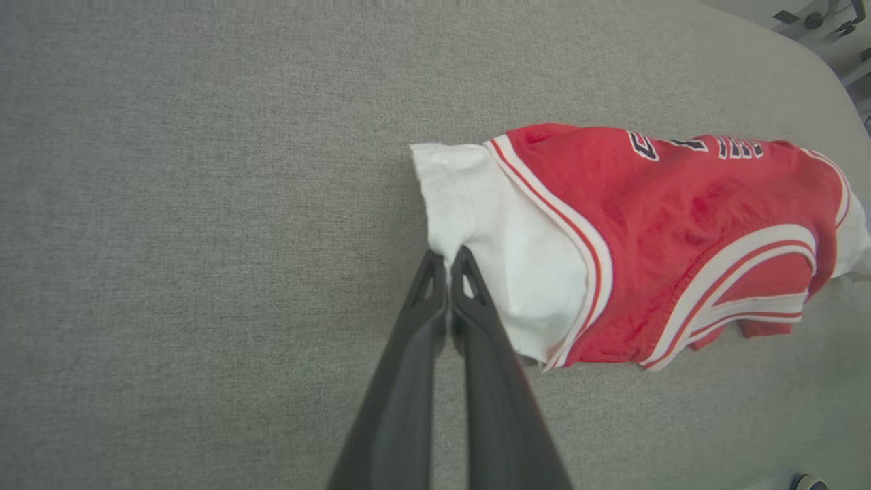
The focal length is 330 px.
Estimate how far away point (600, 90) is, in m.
0.251
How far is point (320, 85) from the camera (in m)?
0.189
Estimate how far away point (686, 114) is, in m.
0.275
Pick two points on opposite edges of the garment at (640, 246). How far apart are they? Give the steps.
Real size ≈ 14.6 cm
Opposite edges: (639, 363), (642, 134)
Apparent size = √((642 - 639)² + (363 - 134)²) = 229 px
